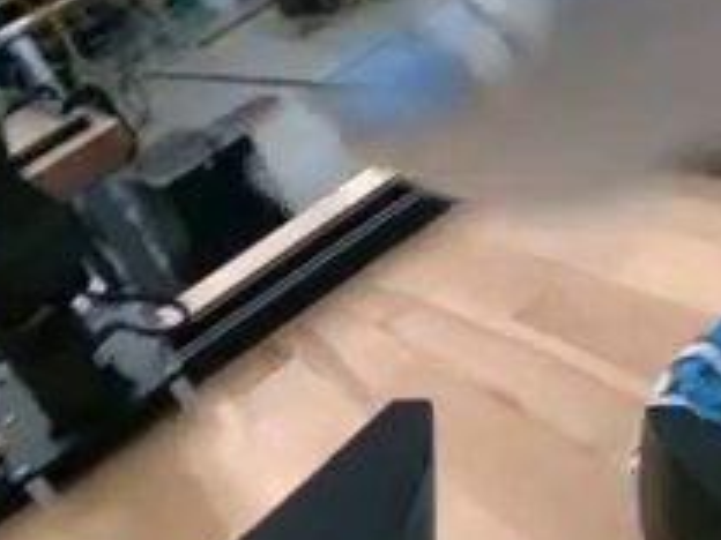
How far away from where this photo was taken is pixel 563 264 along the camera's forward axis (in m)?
0.644

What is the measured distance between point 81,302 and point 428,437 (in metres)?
0.722

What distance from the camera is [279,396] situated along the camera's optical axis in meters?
0.686

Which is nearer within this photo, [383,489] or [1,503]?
[383,489]

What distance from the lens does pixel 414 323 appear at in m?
0.679

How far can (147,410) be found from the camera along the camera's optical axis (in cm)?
76.7

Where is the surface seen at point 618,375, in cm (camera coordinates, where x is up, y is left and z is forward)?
(-4.9, -12.1, 51.8)

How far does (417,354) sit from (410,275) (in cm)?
10.9

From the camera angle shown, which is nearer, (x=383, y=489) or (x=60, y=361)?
(x=383, y=489)

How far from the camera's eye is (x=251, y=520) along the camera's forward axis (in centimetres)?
57.9

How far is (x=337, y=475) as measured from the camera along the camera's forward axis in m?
0.086

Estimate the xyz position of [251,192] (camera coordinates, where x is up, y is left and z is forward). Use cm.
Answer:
(18.4, 25.0, 266.0)

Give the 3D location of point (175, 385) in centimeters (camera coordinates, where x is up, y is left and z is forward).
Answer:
(-7.6, 12.0, 75.1)

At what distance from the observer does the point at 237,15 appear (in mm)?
5225

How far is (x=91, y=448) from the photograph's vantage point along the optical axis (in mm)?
747

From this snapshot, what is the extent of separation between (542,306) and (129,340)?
309mm

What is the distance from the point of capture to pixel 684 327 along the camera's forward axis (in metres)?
0.524

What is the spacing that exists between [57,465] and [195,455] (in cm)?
11.6

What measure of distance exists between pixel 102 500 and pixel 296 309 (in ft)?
0.605

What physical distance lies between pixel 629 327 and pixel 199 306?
0.375 metres
